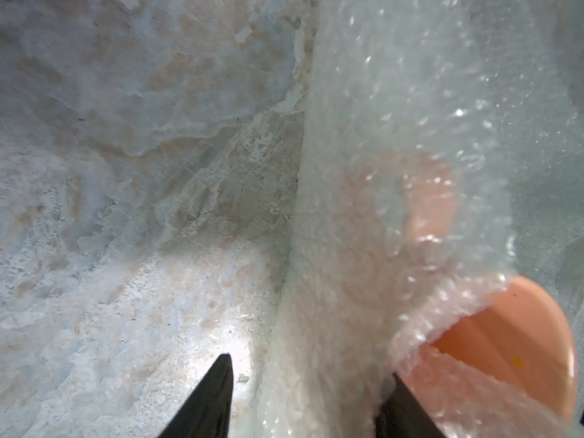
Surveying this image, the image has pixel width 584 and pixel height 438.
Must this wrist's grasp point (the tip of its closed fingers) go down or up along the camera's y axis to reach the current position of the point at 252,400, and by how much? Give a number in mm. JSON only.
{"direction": "down", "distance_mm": 59}

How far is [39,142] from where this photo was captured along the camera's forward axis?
123 millimetres

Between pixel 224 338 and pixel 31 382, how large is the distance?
0.099m

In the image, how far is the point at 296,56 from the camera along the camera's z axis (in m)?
0.147

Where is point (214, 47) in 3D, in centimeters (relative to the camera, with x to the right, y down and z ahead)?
(-4.2, -8.7, 13.6)

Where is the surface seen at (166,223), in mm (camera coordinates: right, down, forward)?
(-70, 2, 138)

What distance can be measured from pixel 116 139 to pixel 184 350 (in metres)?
0.116

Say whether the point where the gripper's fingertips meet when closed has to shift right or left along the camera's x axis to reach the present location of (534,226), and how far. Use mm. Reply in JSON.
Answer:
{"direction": "right", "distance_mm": 208}

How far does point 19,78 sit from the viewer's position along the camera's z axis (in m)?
0.119

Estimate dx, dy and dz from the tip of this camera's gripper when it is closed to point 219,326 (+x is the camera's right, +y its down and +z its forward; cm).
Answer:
(-4.6, 1.0, 5.5)

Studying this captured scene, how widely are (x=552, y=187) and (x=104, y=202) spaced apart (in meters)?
0.333

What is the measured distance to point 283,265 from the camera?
0.155 m

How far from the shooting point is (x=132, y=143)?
131 millimetres

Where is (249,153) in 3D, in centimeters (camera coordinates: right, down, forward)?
(-2.5, -3.6, 14.5)

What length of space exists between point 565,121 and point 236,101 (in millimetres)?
272

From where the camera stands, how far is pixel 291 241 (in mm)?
155

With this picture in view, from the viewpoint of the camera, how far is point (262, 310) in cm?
15.5

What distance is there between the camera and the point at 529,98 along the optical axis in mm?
192

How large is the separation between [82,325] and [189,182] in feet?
0.299

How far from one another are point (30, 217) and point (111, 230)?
3.6cm

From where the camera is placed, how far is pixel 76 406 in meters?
0.136

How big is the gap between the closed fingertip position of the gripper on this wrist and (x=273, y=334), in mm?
64
